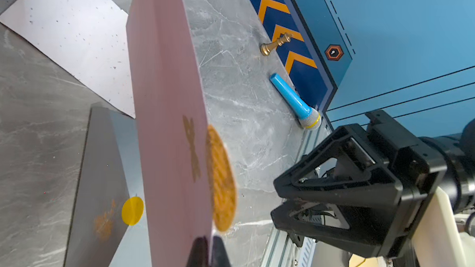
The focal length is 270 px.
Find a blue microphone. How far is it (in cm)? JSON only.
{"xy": [293, 101], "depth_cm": 64.3}
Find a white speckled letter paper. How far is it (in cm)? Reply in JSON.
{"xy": [72, 31], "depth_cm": 31.5}
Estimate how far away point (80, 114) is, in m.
0.29
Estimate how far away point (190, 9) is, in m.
0.49
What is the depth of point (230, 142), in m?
0.47
